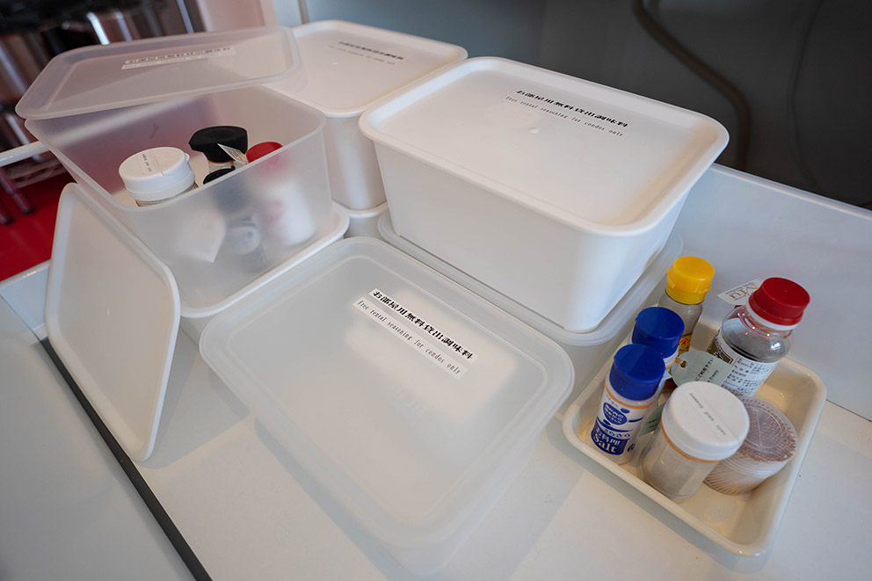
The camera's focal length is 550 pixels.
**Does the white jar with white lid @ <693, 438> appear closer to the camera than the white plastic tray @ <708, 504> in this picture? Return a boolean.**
true

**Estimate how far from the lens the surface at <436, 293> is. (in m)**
Around 0.418 m.

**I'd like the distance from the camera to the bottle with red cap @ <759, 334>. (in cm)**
About 34.4 cm from the camera.

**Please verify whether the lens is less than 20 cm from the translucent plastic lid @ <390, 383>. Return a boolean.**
false

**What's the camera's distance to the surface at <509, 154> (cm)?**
36.3 cm or so.

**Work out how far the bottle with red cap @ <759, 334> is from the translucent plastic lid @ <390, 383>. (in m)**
It comes to 0.236 m.

